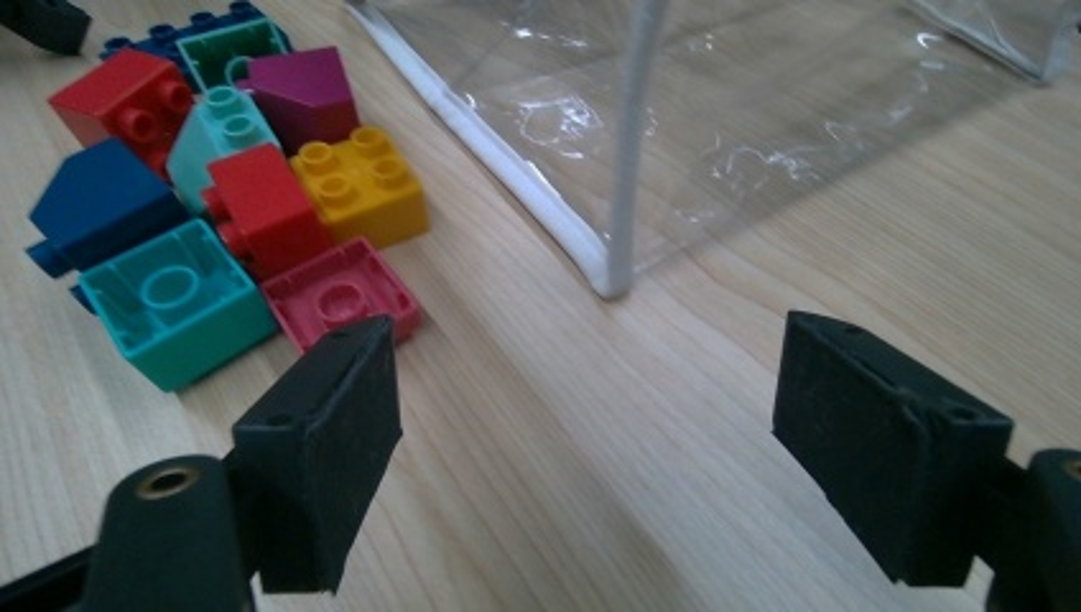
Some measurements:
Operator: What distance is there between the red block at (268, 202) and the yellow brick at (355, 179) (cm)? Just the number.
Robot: 2.8
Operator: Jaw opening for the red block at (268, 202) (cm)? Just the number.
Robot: 2.4
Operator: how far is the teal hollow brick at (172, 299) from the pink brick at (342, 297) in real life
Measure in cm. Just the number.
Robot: 4.1
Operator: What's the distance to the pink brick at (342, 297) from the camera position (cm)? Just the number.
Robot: 15.3
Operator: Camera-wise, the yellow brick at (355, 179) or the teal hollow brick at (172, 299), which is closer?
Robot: teal hollow brick
